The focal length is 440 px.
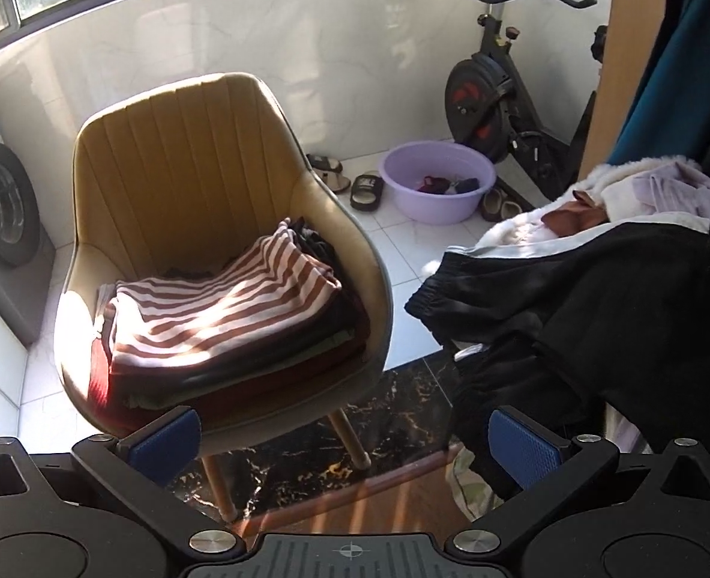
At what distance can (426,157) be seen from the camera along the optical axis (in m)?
1.880

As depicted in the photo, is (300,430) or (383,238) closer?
(300,430)

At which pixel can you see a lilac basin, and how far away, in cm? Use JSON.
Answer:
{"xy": [436, 178], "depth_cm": 188.4}

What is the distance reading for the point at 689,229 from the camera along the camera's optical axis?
45.1 cm

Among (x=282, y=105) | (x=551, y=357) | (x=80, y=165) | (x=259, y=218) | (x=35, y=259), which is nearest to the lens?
(x=551, y=357)

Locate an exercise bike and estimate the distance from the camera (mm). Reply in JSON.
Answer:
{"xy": [493, 88], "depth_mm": 1586}

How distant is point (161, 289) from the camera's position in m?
0.761

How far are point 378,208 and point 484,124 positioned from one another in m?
0.575

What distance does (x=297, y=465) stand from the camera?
105.0 cm

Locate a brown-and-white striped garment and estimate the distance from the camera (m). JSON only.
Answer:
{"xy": [223, 304], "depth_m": 0.715}

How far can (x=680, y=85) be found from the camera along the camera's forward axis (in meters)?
0.576

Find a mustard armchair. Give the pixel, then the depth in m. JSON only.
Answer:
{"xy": [187, 136], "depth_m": 0.801}

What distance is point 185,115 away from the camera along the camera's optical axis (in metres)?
0.785

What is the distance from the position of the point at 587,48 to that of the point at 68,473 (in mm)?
1922

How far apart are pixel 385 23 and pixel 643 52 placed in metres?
1.319

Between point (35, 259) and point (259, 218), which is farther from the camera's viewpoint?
point (35, 259)

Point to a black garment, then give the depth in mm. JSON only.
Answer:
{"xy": [637, 304], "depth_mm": 452}

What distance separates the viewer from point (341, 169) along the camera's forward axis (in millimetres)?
2022

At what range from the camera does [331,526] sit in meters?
0.934

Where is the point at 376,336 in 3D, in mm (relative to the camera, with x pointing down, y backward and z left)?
(74, -711, -34)

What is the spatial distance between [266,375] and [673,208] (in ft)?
2.124

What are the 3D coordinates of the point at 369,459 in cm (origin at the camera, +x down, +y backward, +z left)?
(41.9, -105.1, -3.7)
